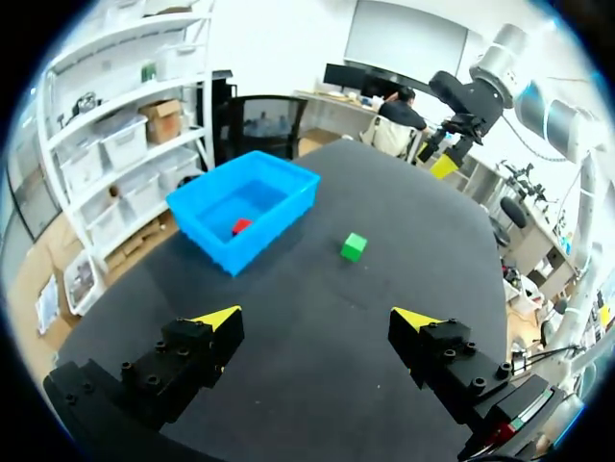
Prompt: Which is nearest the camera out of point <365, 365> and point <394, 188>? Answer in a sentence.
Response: Pretty sure it's point <365, 365>.

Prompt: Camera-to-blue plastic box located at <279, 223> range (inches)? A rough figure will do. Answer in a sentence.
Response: The camera is 12 inches from the blue plastic box located at <279, 223>.

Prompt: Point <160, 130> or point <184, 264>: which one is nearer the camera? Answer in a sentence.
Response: That's point <184, 264>.

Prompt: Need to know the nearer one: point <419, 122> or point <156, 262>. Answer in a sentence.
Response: Point <156, 262> is nearer.

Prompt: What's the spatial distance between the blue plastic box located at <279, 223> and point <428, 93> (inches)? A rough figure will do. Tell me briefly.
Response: 131 inches or so.

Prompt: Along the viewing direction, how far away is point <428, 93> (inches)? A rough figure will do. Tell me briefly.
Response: 86 inches, roughly.

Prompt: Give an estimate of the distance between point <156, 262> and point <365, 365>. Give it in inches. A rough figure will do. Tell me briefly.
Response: About 14 inches apart.

